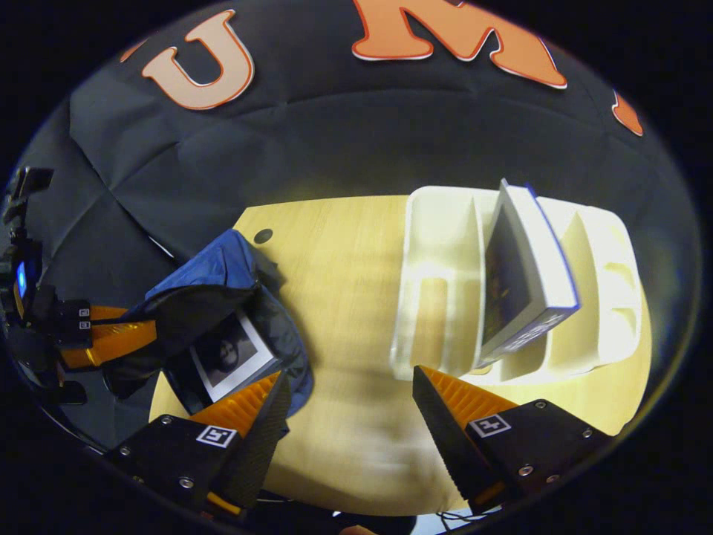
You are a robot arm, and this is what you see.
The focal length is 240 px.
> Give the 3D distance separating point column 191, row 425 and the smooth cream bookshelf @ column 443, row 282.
around 40.2 centimeters
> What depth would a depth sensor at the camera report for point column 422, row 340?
around 34.1 centimeters
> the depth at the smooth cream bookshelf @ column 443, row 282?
around 39.4 centimeters
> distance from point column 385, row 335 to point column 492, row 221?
around 24.7 centimeters
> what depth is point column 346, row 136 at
around 39.8 centimeters
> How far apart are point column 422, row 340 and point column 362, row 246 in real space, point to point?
around 24.6 centimeters
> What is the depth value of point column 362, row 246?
around 48.7 centimeters
